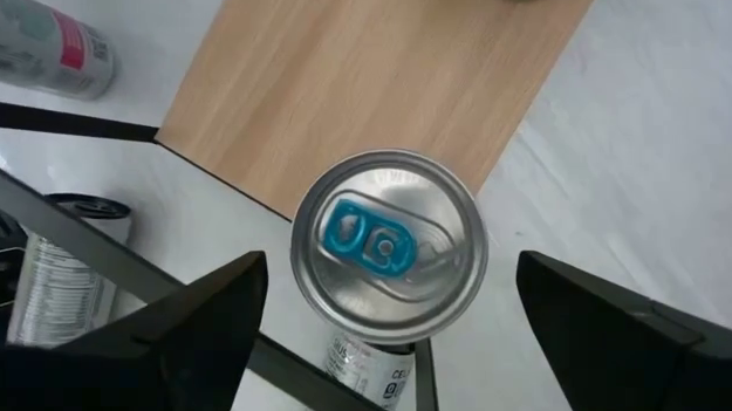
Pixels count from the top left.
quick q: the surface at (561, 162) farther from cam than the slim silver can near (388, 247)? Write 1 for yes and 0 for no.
1
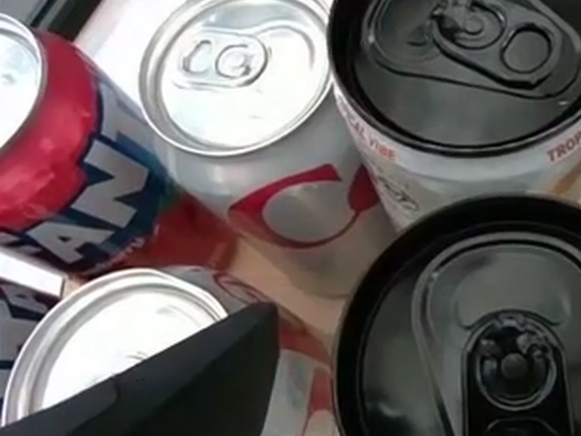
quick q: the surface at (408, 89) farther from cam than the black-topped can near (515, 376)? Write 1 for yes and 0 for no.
1
